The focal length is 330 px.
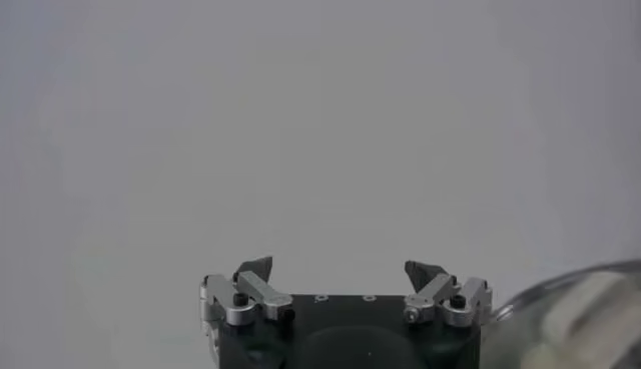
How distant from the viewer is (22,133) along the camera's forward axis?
41.9 centimetres

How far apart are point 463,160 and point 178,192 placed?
0.369 meters

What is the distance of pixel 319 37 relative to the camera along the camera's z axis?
1.379ft

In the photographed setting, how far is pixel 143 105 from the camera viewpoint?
0.423 meters

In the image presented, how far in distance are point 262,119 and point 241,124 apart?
2.8cm

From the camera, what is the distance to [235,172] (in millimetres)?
423

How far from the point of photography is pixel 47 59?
1.374ft

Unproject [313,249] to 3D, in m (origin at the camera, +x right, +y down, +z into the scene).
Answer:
(-0.011, 0.081, 0.424)

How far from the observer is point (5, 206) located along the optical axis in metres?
0.421

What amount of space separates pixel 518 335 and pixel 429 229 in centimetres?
15.3

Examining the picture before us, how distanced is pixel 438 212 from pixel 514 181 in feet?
0.350

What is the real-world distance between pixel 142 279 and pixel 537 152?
1.763 ft

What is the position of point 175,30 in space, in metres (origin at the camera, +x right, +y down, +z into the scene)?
(-0.189, -0.200, 0.422)

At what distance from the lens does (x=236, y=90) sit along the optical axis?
422mm

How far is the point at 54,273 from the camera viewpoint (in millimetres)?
426

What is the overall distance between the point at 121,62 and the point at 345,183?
0.328 meters

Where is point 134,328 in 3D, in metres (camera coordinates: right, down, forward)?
(-0.245, 0.186, 0.427)

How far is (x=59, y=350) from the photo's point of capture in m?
0.428
